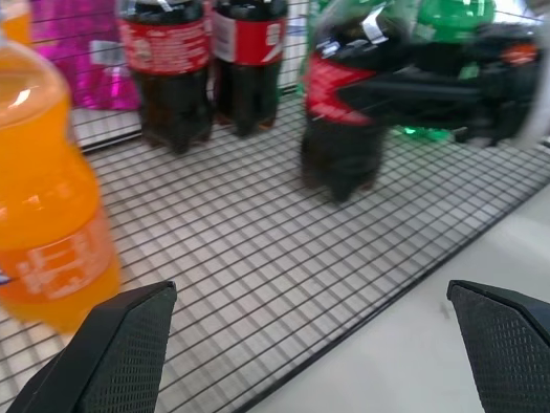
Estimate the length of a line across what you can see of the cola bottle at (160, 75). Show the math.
Physical span ≈ 5.4 cm
Endpoints: (134, 79), (207, 69)
Span in pixels = √((207 − 134)² + (79 − 69)²) = 74 px
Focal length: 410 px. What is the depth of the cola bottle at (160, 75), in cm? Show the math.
Distance from the camera = focal length × physical span ÷ span in pixels = 410 × 5.4 ÷ 74 = 29.9 cm
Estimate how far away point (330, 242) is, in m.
0.284
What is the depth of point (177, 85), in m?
0.300
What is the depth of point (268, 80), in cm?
33.4
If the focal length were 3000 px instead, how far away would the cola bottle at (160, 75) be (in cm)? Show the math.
Distance from the camera = focal length × physical span ÷ span in pixels = 3000 × 5.4 ÷ 74 = 218.9 cm
